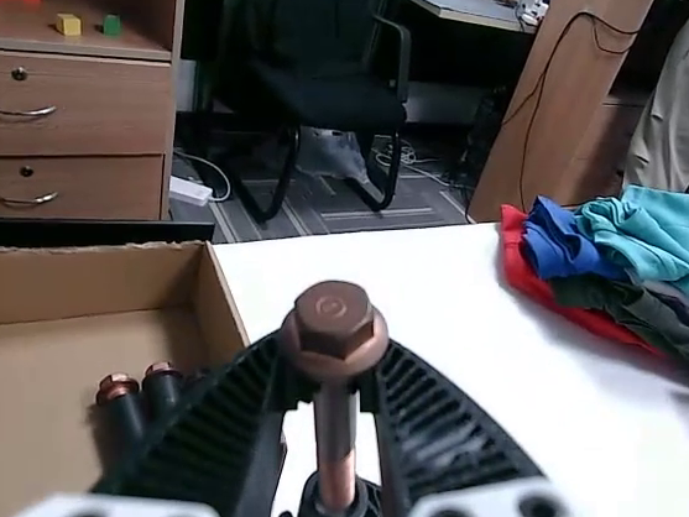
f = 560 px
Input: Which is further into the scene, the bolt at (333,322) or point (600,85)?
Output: When the bolt at (333,322) and point (600,85) are compared by camera distance, the farther is point (600,85).
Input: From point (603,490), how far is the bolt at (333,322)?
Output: Straight-line distance, point (603,490) to the bolt at (333,322): 29 cm.
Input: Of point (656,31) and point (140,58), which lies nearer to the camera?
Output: Of point (656,31) and point (140,58), the camera is closer to point (140,58).
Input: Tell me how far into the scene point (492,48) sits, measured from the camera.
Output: Point (492,48) is at a depth of 255 cm.
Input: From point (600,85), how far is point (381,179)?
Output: Point (600,85) and point (381,179) are 88 cm apart.
